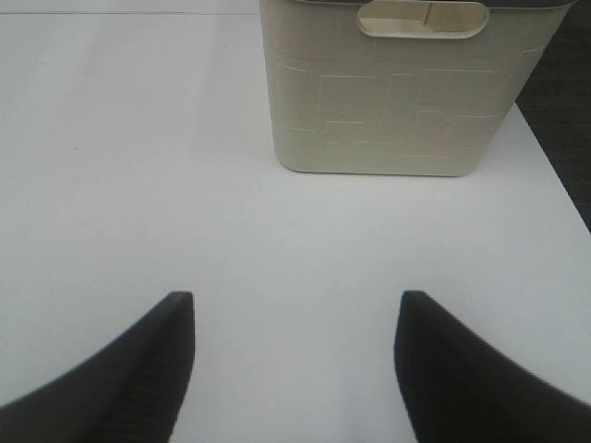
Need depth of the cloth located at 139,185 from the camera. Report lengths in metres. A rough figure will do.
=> not in this picture
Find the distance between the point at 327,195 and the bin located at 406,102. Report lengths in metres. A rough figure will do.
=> roughly 0.12 metres
